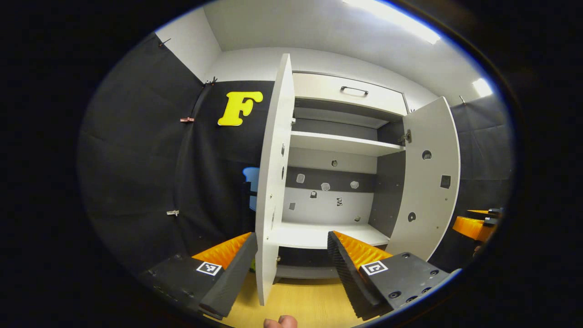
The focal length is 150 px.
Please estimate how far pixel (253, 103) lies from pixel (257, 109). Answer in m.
0.07
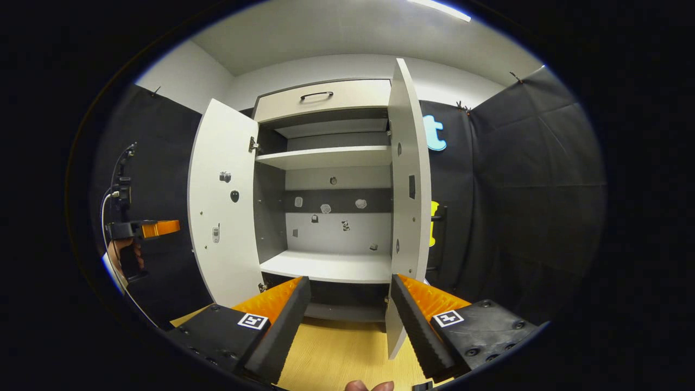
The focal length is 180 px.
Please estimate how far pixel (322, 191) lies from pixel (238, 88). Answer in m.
0.81
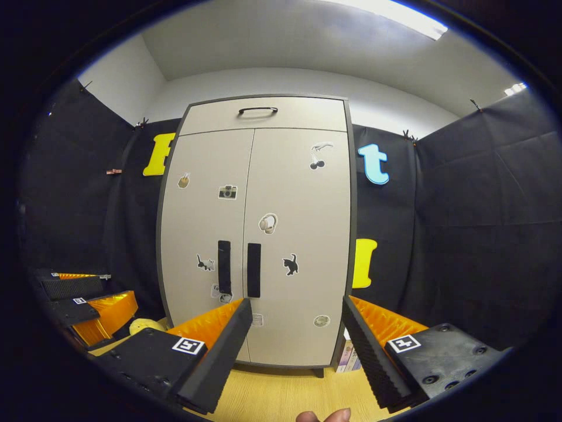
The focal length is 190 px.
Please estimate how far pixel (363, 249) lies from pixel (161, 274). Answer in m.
0.83
